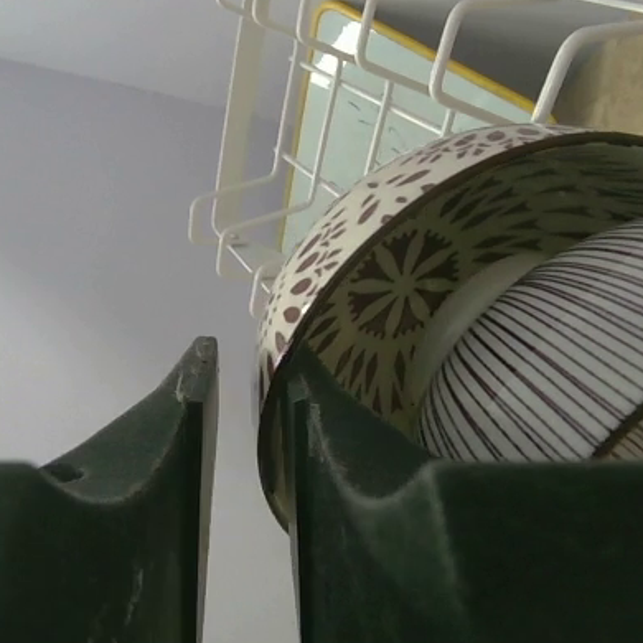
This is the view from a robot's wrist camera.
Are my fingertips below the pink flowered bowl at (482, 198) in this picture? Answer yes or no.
yes

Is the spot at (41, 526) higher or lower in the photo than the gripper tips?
lower

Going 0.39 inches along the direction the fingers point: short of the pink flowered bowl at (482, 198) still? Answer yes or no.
yes

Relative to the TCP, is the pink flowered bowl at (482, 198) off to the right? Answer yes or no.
yes

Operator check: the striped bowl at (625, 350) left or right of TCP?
right

